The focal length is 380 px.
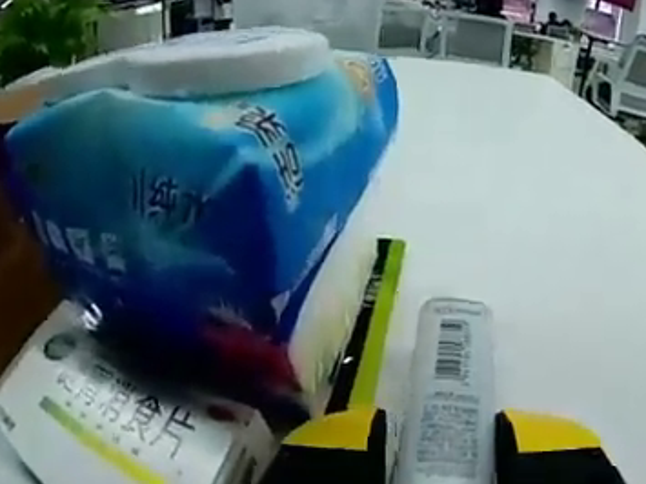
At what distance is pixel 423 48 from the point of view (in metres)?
2.31

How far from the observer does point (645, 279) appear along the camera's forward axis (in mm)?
171

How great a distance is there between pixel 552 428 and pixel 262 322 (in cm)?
7.7

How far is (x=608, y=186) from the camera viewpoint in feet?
0.90

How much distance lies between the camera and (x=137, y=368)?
124 mm

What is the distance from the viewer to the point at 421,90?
0.56 metres

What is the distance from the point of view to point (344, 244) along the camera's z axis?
14.3cm

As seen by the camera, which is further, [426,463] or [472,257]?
[472,257]

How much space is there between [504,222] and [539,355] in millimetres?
114

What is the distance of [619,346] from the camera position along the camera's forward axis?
13.7 cm

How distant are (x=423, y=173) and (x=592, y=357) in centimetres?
20.2

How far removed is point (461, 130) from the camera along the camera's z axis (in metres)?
0.39

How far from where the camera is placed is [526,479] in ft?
0.20

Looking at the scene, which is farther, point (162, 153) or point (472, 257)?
point (472, 257)

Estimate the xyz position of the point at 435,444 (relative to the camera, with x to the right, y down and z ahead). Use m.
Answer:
(0.027, 0.053, 0.087)

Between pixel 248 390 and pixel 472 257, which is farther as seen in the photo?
pixel 472 257

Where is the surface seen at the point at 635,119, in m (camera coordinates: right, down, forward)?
(2.098, -0.888, 1.895)

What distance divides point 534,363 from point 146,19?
6703 mm

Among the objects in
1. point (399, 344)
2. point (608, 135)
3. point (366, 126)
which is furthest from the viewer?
point (608, 135)

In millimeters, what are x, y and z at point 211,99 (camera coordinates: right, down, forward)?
(-25, -30, 77)

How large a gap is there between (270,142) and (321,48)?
0.127ft

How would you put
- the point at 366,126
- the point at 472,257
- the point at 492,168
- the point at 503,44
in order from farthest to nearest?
1. the point at 503,44
2. the point at 492,168
3. the point at 472,257
4. the point at 366,126

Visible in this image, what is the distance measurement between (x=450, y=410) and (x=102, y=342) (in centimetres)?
13.3
